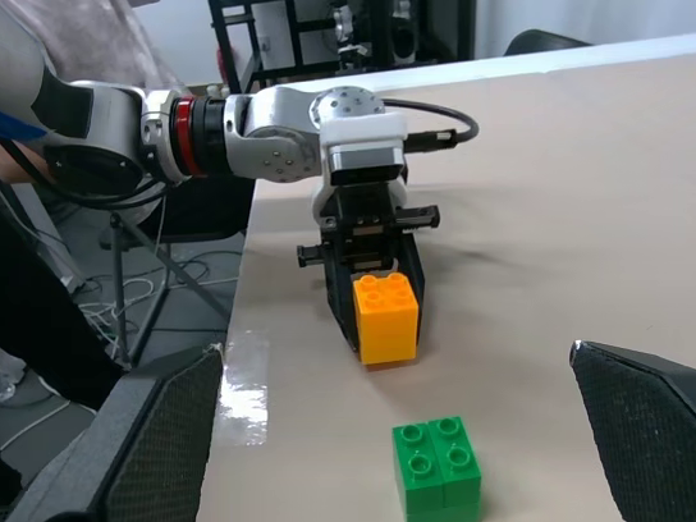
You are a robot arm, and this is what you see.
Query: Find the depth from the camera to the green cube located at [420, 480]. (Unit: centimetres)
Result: That's 19.3 cm.
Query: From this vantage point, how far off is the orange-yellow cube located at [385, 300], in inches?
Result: Around 10.5 in.
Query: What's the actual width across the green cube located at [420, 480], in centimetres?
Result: About 1.7 cm across.
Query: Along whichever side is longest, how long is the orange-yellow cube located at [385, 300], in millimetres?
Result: About 46 mm.
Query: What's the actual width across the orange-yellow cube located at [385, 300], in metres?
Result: That'd be about 0.031 m.
